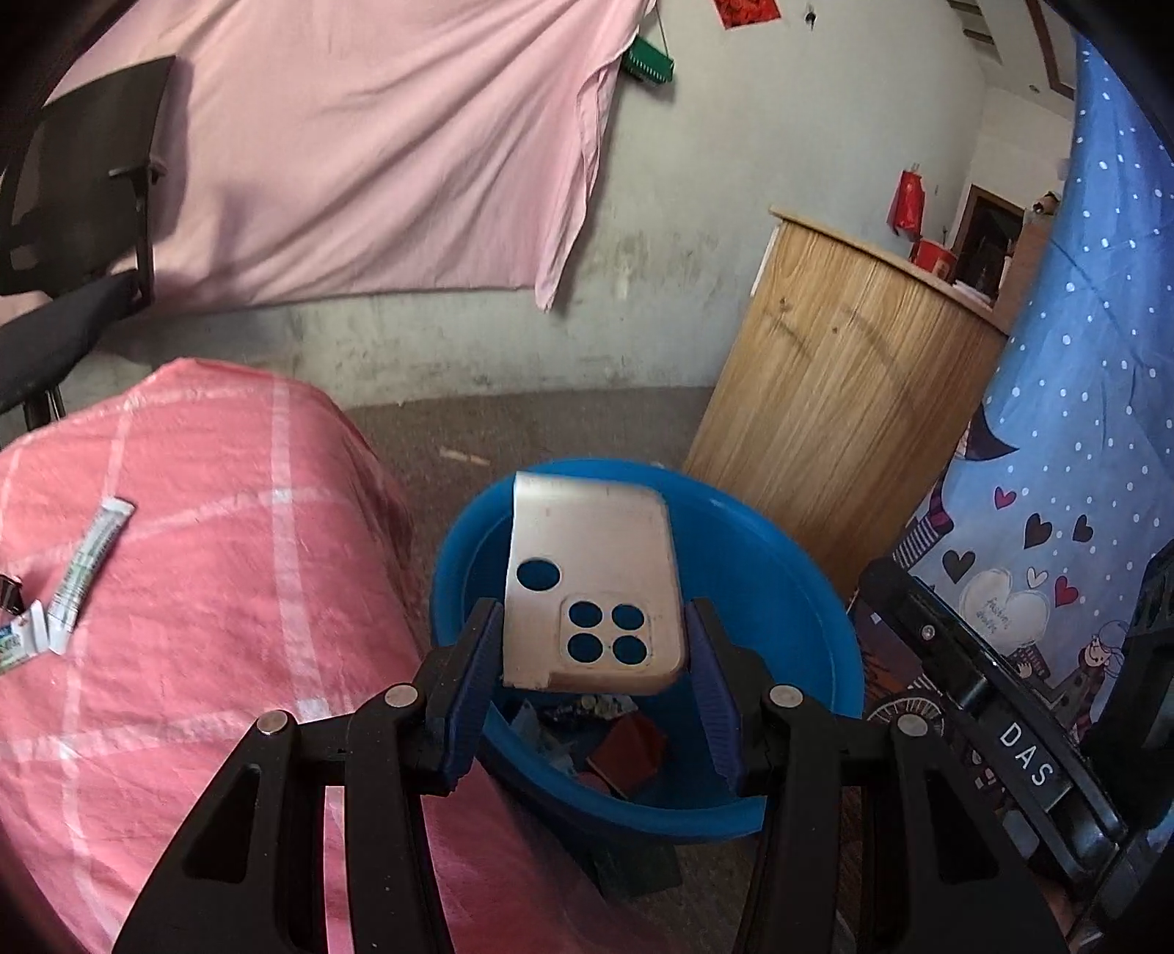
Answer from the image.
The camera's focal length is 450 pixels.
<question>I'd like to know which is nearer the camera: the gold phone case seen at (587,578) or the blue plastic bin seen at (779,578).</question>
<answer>the gold phone case</answer>
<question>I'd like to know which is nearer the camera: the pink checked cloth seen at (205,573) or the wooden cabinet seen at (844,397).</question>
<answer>the pink checked cloth</answer>
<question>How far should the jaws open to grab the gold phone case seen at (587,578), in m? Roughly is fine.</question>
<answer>0.05 m</answer>
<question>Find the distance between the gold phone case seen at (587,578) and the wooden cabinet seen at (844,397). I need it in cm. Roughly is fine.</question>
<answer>54 cm</answer>
